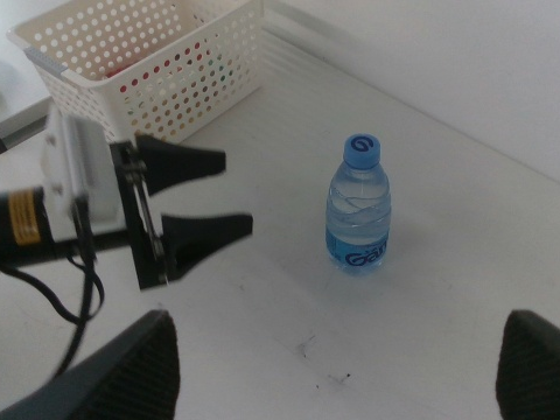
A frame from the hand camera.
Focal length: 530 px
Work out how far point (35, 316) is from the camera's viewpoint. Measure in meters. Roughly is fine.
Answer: 0.54 meters.
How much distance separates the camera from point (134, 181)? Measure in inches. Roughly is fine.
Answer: 15 inches.
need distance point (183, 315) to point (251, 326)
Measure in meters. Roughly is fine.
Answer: 0.07 meters.
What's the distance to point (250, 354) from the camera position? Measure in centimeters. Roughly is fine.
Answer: 50 centimeters.
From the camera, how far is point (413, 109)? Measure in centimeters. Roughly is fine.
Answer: 73 centimeters.
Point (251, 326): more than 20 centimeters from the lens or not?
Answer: Yes.
